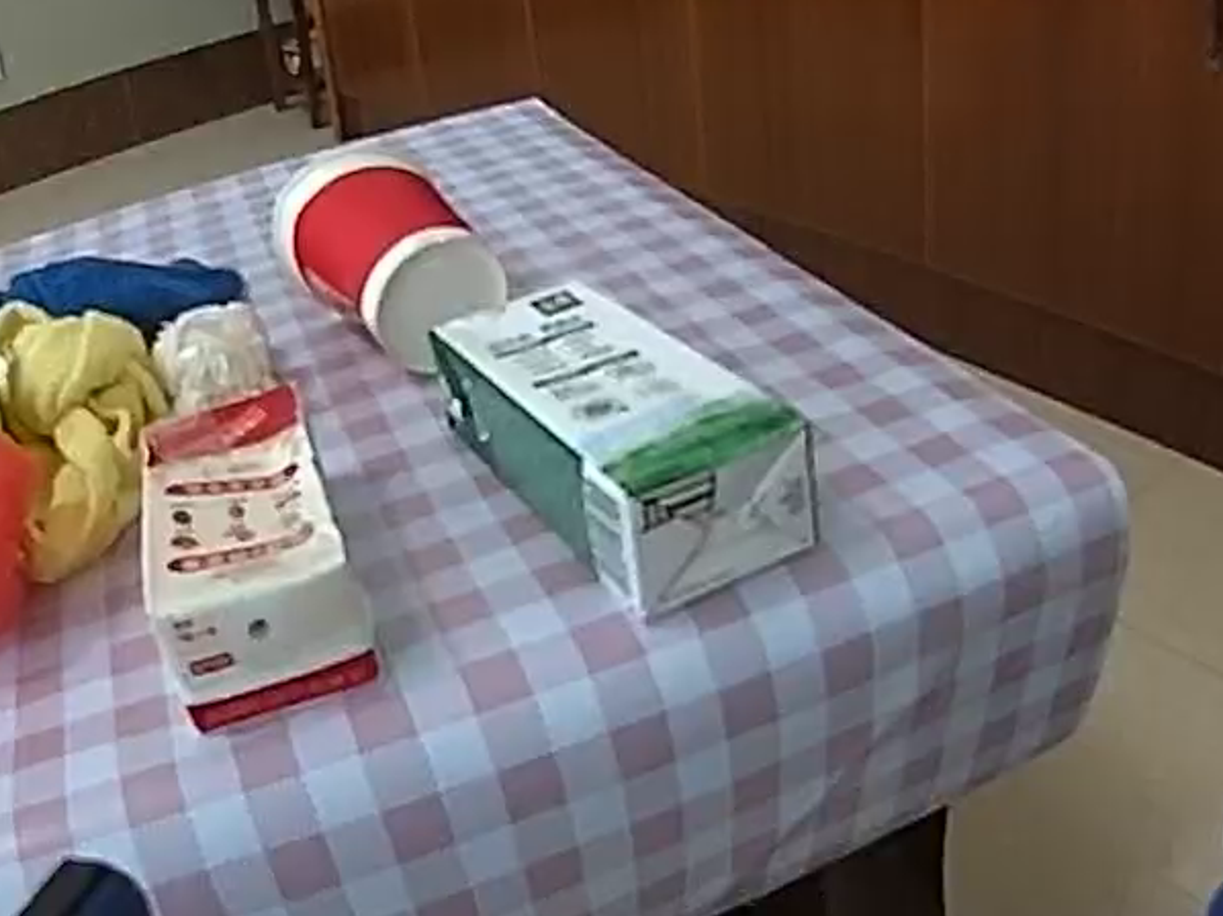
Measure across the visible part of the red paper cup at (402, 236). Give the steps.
True size ≈ 5.6 cm
Edge pixels: (333, 305), (443, 196)
Apparent size = √((443 − 333)² + (305 − 196)²) = 155 px
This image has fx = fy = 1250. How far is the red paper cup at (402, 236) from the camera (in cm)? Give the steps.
Depth = focal length × true size ÷ apparent size = 1250 × 5.6 ÷ 155 = 45.2 cm
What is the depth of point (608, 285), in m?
0.489
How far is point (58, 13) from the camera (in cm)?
239.9
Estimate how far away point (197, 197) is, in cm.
67.3
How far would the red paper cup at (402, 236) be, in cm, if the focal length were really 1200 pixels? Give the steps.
Depth = focal length × true size ÷ apparent size = 1200 × 5.6 ÷ 155 = 43.4 cm
